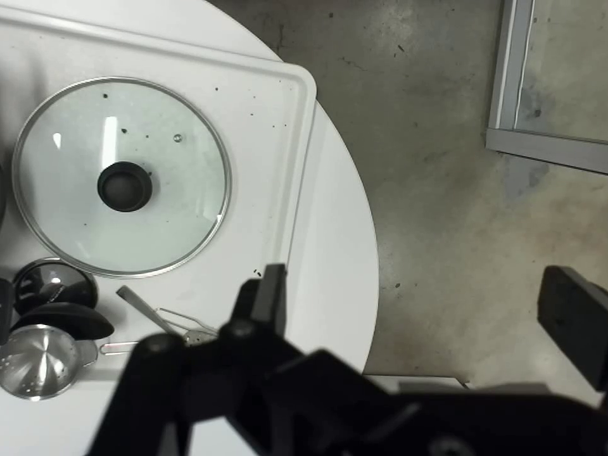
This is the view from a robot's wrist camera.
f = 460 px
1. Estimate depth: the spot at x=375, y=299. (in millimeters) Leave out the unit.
661
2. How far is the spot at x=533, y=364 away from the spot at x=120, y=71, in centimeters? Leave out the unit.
160.9
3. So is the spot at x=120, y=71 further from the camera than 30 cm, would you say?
Yep.
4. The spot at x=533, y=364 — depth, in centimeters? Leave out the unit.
160.0
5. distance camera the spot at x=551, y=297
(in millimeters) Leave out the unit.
151
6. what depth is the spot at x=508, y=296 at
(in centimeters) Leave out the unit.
149.7
